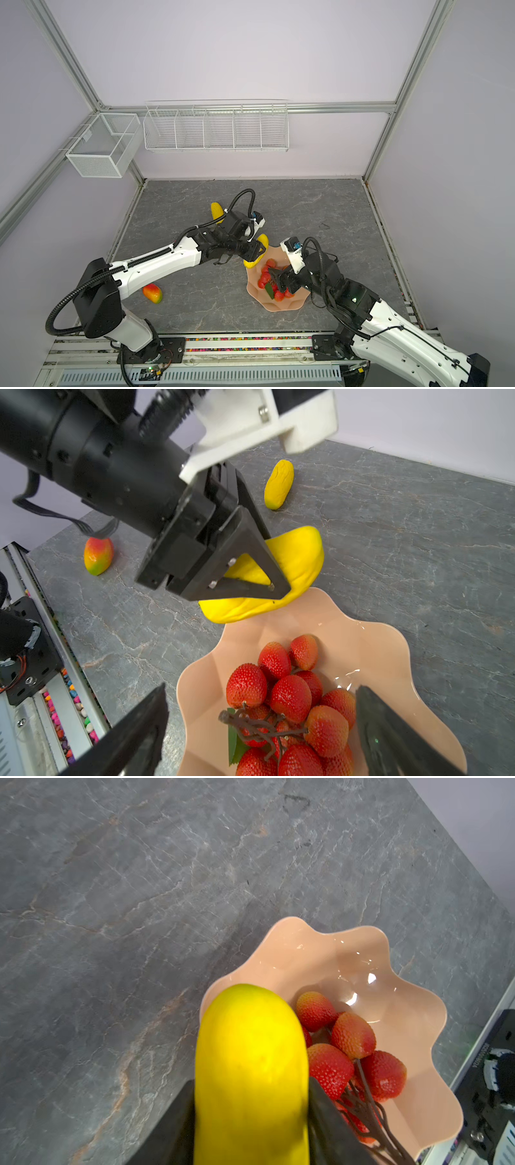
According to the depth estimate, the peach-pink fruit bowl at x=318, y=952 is 23.3cm from the camera.
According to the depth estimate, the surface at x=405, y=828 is 37.0cm from the camera.
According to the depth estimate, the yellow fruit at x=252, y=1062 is 7.0cm from the camera.
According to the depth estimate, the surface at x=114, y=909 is 22.4cm from the camera.
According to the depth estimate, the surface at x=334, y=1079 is 17.5cm from the camera.
